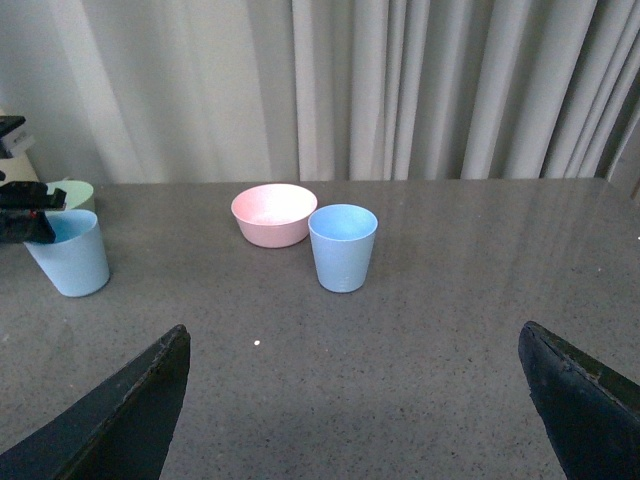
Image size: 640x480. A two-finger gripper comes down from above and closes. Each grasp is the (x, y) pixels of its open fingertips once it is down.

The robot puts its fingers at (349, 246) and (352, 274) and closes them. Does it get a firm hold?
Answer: Yes

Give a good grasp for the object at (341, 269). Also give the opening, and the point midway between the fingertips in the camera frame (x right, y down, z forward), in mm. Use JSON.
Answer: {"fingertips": [[304, 257], [379, 260]], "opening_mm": 82, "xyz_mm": [23, 15, 435]}

